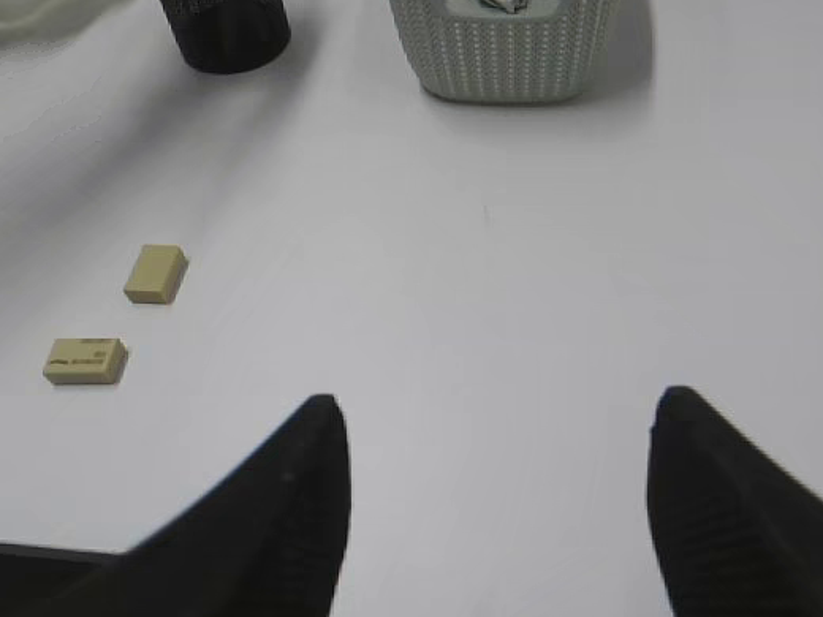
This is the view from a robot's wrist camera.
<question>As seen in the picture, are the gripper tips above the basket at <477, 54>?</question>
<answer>no</answer>
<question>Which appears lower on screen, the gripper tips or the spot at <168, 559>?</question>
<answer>the spot at <168, 559></answer>
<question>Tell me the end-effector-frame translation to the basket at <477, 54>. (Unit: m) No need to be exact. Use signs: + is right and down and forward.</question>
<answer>(-0.01, -0.01, 0.39)</answer>
